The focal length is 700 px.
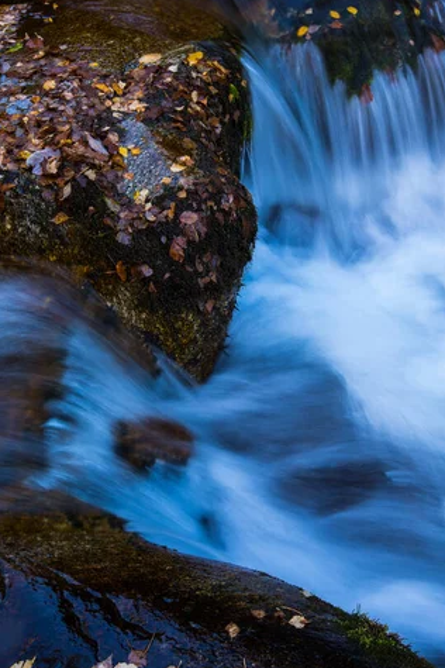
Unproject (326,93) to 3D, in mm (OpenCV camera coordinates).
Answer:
(994, -2307, 6615)

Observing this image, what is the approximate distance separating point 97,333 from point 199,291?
28.4 inches

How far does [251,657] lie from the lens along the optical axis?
2.46 metres

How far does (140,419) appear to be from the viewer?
438cm

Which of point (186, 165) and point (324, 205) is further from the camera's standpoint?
point (324, 205)

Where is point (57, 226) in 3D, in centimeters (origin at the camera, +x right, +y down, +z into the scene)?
(-107, -70, 450)

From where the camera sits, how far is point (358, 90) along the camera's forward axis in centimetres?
667

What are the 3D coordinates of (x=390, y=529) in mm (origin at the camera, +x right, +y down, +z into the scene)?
(1049, 1214, 4371)

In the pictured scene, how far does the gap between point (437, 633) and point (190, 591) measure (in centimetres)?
174

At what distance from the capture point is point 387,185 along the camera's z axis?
688cm

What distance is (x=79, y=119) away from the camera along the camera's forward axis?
4.85 m

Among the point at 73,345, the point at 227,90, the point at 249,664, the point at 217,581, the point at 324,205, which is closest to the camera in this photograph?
the point at 249,664

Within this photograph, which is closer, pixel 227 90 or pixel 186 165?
pixel 186 165

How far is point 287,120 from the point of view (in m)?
6.41

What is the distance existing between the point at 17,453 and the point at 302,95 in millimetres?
4524

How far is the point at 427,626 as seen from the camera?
3.82 meters

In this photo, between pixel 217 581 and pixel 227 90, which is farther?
pixel 227 90

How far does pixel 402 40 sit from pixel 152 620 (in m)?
6.16

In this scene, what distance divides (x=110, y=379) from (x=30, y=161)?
1535 mm

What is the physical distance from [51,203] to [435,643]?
342 centimetres

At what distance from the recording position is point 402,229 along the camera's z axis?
6.70 metres

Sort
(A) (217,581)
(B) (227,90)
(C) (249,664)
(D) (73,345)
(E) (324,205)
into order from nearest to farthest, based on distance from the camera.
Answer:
(C) (249,664) → (A) (217,581) → (D) (73,345) → (B) (227,90) → (E) (324,205)

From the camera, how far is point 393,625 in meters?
3.78
